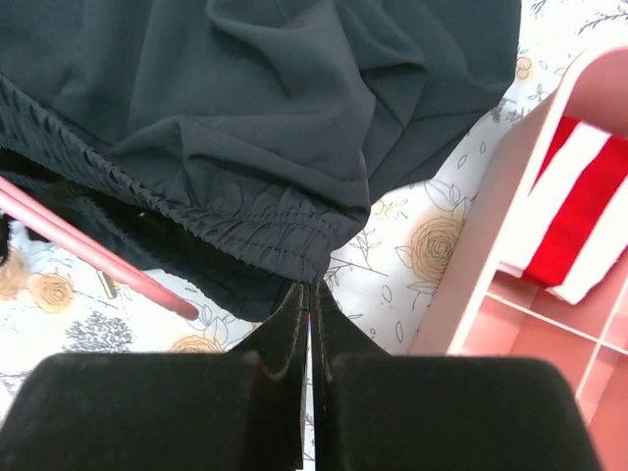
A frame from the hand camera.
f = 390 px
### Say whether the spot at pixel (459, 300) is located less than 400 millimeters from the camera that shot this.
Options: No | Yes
Yes

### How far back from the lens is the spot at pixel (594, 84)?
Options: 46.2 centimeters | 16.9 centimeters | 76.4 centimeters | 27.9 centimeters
16.9 centimeters

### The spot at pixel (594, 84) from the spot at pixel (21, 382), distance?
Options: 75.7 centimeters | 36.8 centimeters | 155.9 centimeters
36.8 centimeters

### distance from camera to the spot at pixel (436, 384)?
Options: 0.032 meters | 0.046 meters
0.032 meters

